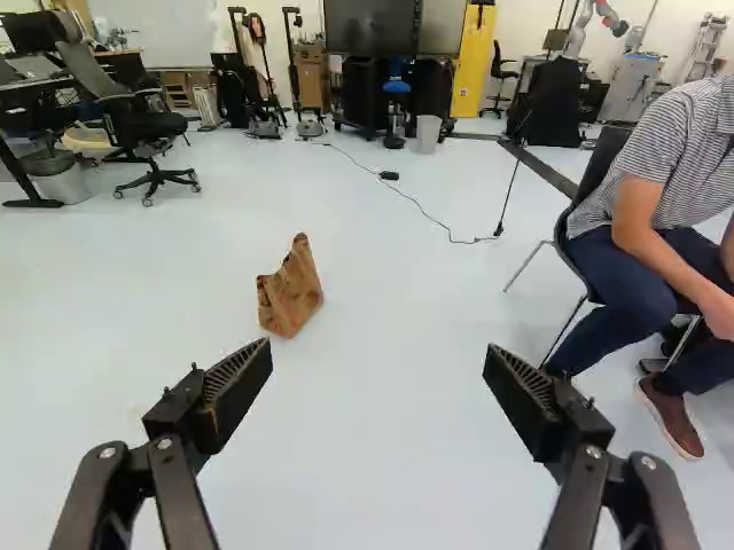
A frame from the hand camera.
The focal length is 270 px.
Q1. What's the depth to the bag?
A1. Around 123 centimetres

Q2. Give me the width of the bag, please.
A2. Around 39 centimetres

